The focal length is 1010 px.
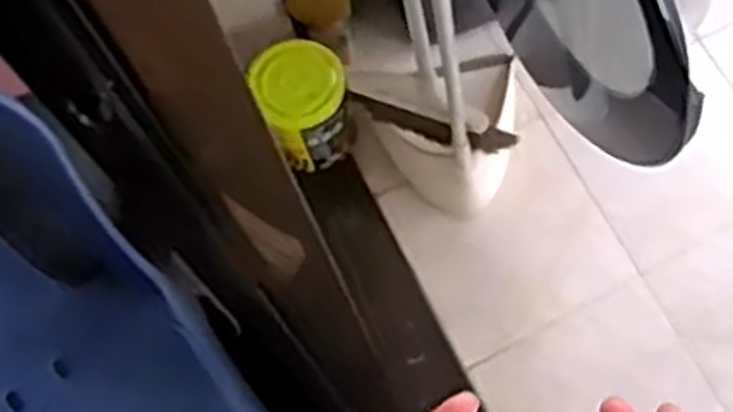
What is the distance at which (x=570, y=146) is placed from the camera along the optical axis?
4.981ft

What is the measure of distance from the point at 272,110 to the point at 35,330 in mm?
425

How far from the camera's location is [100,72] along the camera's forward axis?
0.447 m

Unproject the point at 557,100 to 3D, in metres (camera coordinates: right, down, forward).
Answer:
(0.273, -0.151, 1.424)

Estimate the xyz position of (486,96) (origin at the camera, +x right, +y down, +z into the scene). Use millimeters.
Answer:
(188, -170, 1562)

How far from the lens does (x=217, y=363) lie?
1167 millimetres

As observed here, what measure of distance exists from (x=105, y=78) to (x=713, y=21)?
55.07 inches

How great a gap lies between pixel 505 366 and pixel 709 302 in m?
0.316

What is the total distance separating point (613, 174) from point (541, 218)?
0.127 metres

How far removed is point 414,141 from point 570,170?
239 millimetres

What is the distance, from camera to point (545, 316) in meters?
1.458

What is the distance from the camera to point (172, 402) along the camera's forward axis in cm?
112.4

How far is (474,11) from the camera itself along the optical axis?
155.6cm

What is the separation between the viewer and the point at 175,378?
3.717 ft

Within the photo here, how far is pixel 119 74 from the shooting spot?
460mm

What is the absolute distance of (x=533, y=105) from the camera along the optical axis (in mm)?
1543

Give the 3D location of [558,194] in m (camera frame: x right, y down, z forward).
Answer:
(0.289, -0.016, 1.498)

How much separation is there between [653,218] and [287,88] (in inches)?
22.17
